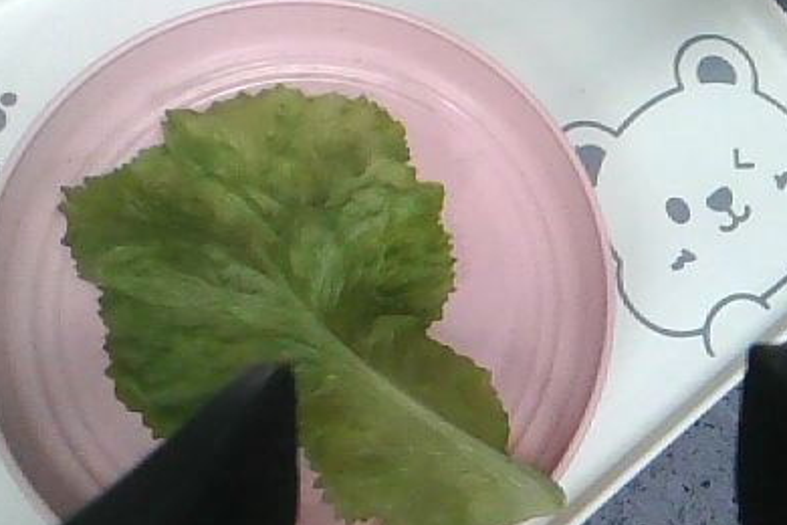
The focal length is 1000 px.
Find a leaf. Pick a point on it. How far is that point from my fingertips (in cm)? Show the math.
Where the fingertips would meet: pixel (516, 421), depth ≈ 12.0 cm
Leaf: pixel (269, 237), depth ≈ 32.1 cm
Ahead = object depth - fingertip depth = 32.1 - 12.0 = 20.1 cm
Right of the fingertips ≈ -7.9 cm
Down from the fingertips ≈ -0.9 cm
Total distance = √(ahead² + right² + down²) = √(20.1² + (-7.9)² + (-0.9)²) = 21.6 cm
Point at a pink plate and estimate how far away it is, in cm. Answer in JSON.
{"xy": [529, 311], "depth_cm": 35.3}
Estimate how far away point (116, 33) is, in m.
0.354
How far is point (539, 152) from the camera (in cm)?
37.3
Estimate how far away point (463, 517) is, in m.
0.299
